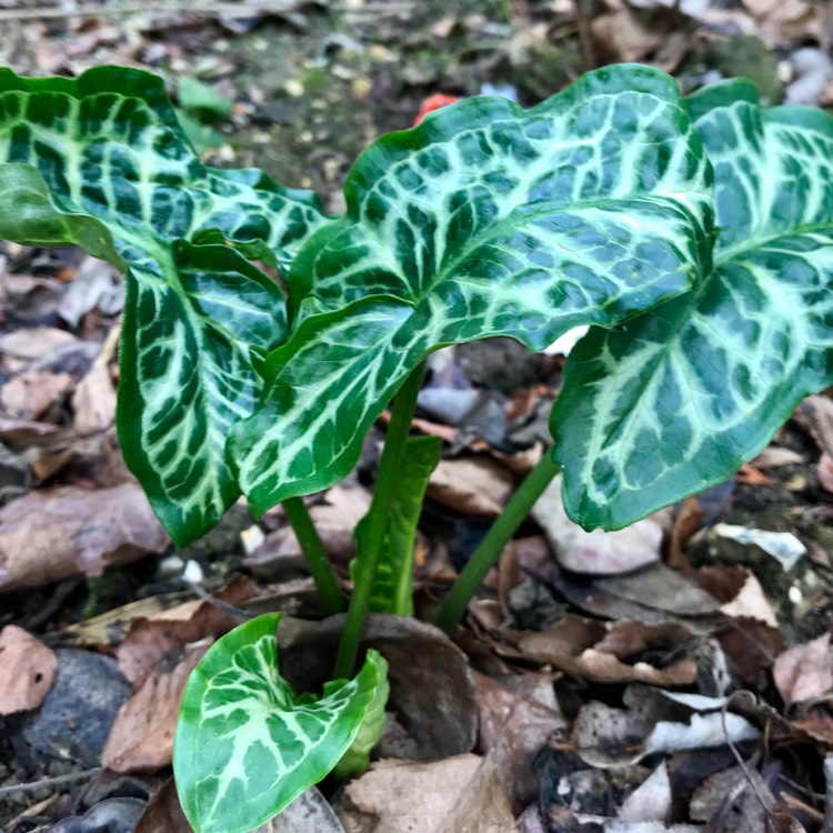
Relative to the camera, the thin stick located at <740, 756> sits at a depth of 41 centimetres.
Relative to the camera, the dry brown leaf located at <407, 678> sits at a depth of 41 centimetres.
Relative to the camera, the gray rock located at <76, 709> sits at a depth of 43 centimetres.
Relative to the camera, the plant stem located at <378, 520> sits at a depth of 37 centimetres.
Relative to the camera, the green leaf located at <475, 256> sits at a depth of 33 centimetres.
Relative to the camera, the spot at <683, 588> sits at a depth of 47 centimetres.
